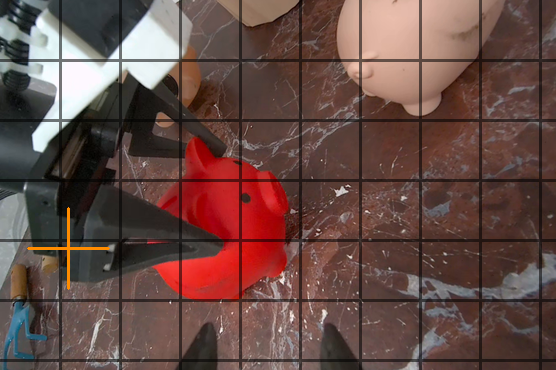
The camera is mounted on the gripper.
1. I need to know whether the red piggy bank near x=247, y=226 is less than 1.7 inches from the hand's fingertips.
No
